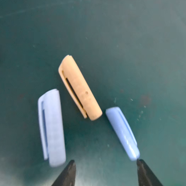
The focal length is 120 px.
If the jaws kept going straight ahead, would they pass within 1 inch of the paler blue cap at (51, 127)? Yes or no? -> no
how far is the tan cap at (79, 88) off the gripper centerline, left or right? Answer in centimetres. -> 2.2 centimetres left
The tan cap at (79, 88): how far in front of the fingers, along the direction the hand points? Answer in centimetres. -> 4.1 centimetres
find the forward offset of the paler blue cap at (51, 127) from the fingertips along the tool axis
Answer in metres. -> 0.019 metres
